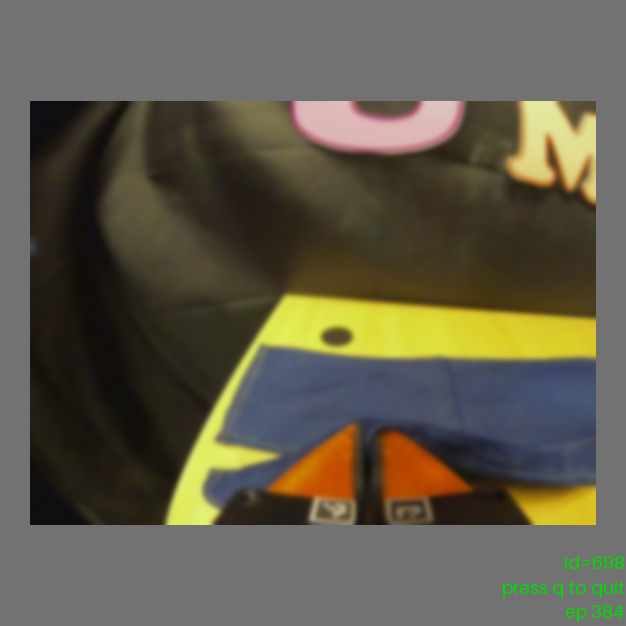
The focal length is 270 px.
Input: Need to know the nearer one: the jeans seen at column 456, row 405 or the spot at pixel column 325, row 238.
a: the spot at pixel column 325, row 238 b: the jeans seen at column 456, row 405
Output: b
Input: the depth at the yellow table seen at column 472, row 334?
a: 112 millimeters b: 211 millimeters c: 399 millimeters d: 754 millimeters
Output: c
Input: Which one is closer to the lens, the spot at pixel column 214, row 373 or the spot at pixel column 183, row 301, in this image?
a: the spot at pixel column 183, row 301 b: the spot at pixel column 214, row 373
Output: a
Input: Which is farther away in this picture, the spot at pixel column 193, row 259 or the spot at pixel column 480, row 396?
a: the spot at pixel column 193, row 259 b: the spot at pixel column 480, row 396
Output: a
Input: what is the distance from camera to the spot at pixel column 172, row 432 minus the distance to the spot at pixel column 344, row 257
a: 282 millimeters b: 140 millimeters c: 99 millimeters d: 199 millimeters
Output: b
